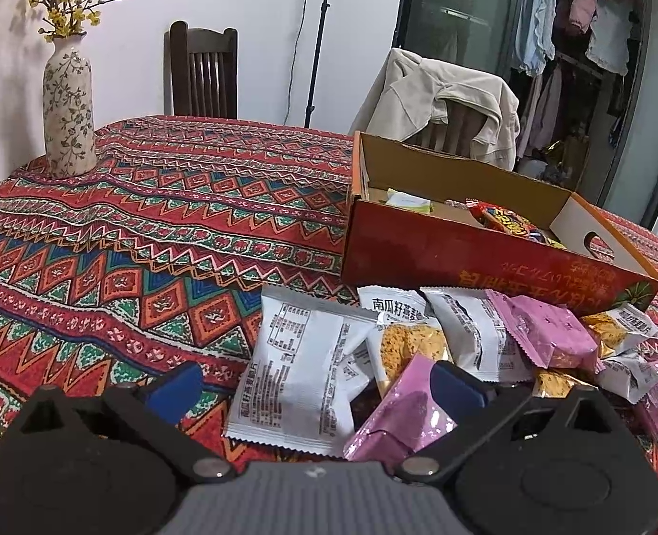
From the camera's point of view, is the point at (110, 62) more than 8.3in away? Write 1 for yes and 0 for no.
1
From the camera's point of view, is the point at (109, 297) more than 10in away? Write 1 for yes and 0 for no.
0
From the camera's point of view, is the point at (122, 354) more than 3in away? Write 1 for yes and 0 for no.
1
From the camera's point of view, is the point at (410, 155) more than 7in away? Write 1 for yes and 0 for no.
1
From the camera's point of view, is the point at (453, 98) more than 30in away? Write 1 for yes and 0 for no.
1
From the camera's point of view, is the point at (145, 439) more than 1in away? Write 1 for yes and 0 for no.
1
